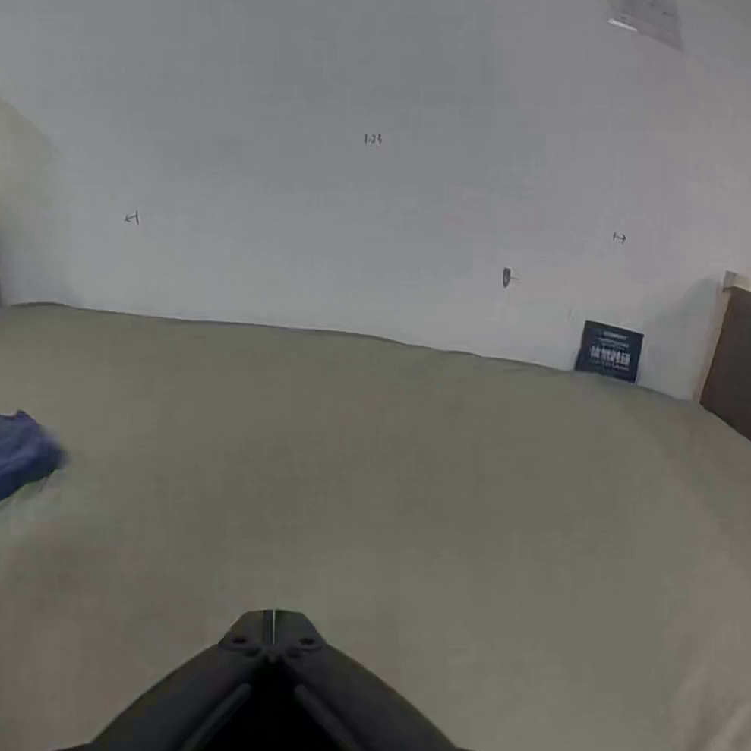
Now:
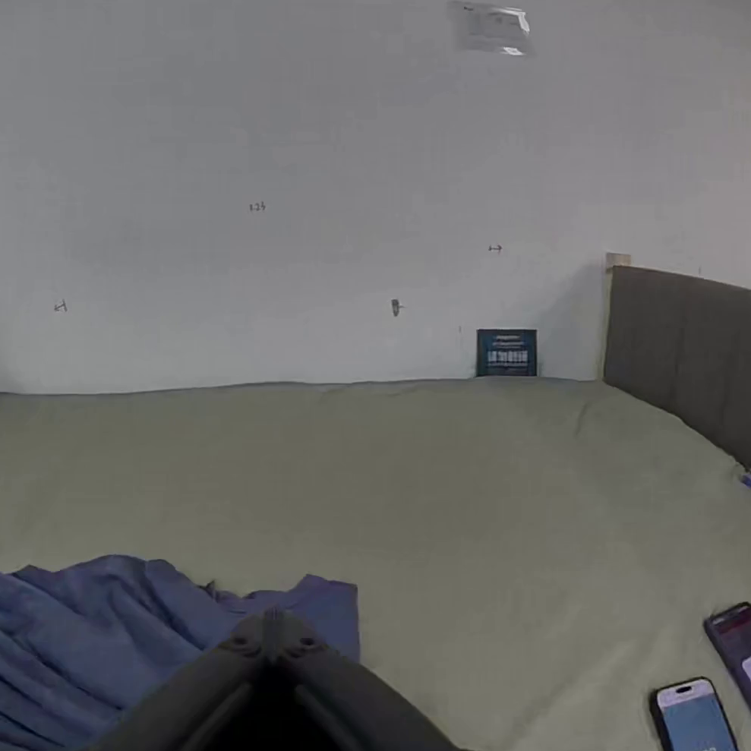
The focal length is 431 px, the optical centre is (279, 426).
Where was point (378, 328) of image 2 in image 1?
[481, 298]
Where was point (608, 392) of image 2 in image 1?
[708, 418]
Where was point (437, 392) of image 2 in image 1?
[540, 380]
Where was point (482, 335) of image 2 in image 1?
[590, 327]
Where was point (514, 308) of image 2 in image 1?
[626, 307]
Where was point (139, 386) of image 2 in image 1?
[208, 317]
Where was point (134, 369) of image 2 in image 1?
[206, 297]
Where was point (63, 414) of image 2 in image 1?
[121, 335]
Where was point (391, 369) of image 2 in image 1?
[489, 344]
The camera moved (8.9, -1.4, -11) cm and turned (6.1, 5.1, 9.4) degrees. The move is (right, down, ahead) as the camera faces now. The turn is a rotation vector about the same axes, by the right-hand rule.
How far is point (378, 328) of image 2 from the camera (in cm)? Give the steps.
Same point in image 1: (481, 298)
Lens distortion: too large to triangulate
Depth by eye ≈ 108.8 cm
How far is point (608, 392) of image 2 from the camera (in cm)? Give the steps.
Same point in image 1: (708, 418)
Lens distortion: too large to triangulate
Depth by eye ≈ 80.9 cm
